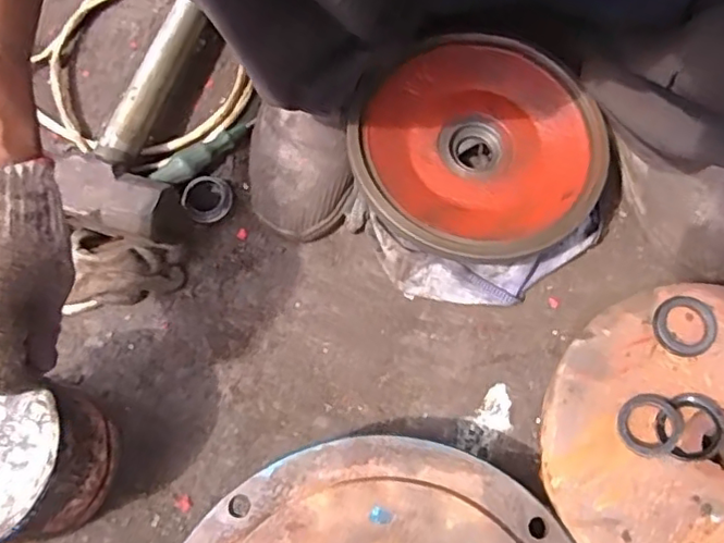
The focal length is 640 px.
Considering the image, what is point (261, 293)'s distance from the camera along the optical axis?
543 mm

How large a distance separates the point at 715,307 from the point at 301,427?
0.332 meters

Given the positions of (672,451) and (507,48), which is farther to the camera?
(507,48)

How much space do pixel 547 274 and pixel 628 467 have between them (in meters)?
0.168

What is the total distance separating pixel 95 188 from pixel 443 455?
341mm

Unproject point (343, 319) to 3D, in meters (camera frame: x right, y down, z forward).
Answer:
(-0.015, 0.040, 0.535)

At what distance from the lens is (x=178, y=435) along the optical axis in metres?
0.505

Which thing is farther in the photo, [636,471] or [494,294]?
[494,294]

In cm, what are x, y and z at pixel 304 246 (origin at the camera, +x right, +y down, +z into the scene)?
(-4.9, -2.2, 55.5)

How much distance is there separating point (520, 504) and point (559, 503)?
27 millimetres

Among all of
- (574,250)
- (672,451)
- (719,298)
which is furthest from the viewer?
(574,250)

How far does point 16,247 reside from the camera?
14.06 inches

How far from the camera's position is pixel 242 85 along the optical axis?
60.1cm

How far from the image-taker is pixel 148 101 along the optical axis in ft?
1.865

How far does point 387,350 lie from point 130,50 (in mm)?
383

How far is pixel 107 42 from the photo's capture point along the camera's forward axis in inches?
24.86

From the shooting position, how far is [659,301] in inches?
18.31

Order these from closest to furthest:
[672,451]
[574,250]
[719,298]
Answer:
[672,451] < [719,298] < [574,250]

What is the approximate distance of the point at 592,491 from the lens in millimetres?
429

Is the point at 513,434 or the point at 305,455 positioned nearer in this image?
the point at 305,455

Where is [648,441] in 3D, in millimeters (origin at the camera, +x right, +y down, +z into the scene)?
(203, 121, 437)

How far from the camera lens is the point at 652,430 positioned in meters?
0.437

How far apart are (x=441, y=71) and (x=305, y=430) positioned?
319mm
